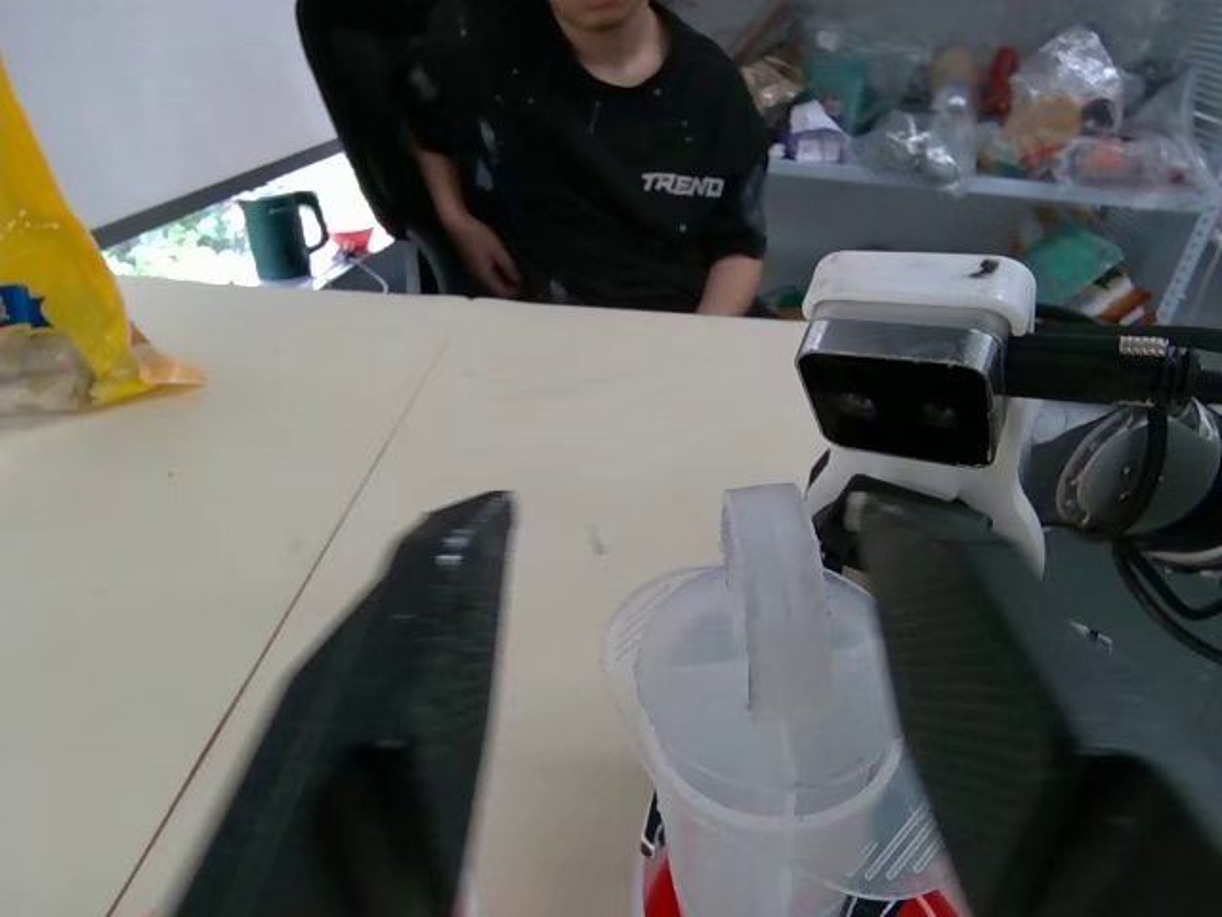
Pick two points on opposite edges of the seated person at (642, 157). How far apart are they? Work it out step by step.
Physical size ≈ 47.9 cm
Edge pixels: (415, 153), (767, 160)
Size in pixels = √((767 − 415)² + (160 − 153)²) = 352 px
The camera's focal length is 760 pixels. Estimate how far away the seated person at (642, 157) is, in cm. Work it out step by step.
Depth = focal length × physical size / size in pixels = 760 × 47.9 / 352 = 103.4 cm
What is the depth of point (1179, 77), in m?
1.349
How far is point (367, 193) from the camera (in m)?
1.017
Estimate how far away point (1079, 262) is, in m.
1.420
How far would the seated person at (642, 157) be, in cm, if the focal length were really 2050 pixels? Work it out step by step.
Depth = focal length × physical size / size in pixels = 2050 × 47.9 / 352 = 279.0 cm
